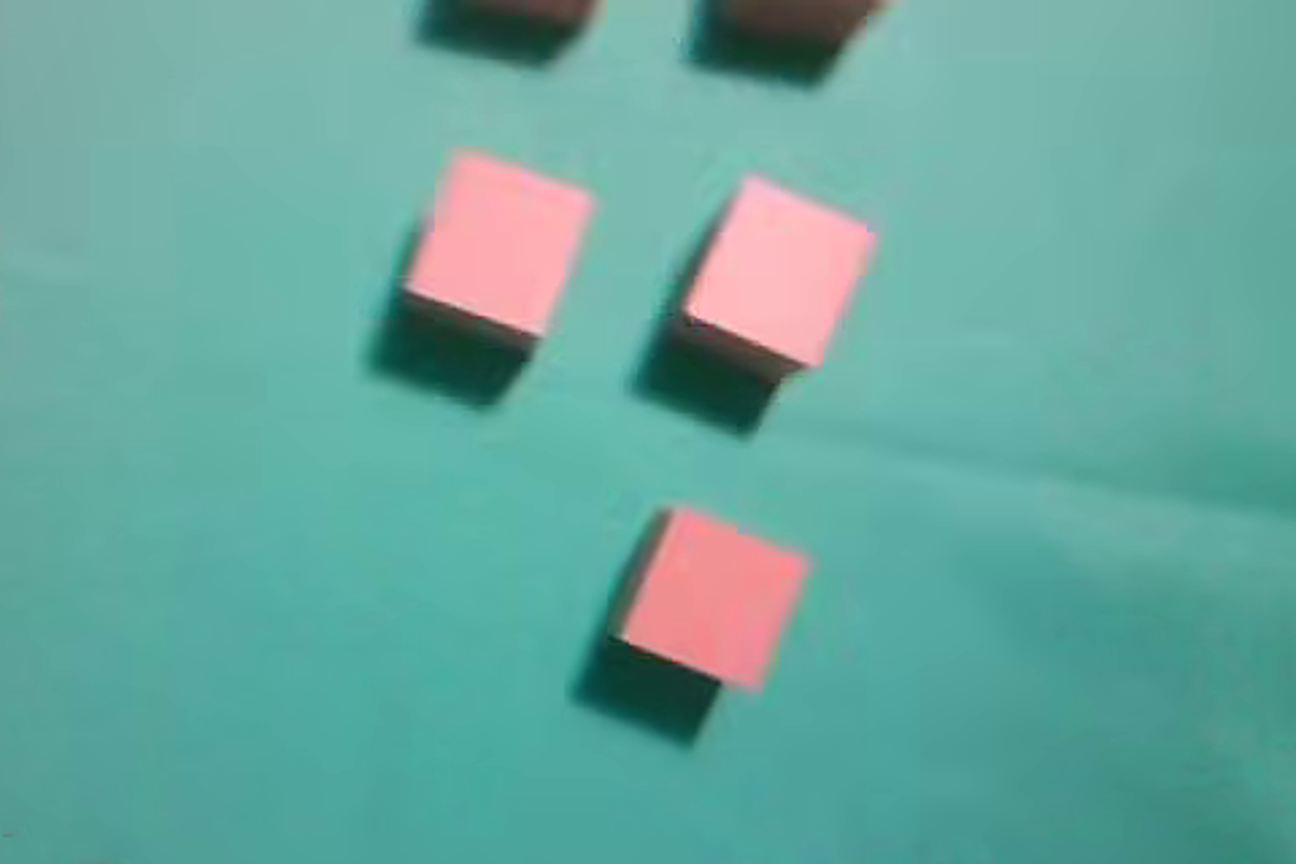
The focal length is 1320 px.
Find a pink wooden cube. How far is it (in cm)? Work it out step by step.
Location: (495, 263)
Endpoints: (469, 326), (526, 172)
Size in the image = √((526 − 469)² + (326 − 172)²) = 164 px
Actual size ≈ 3.3 cm
Distance = focal length × actual size ÷ size in the image = 1320 × 3.3 ÷ 164 = 26.6 cm
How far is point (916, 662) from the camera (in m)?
0.306
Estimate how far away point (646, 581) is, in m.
0.274
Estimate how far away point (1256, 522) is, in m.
0.316
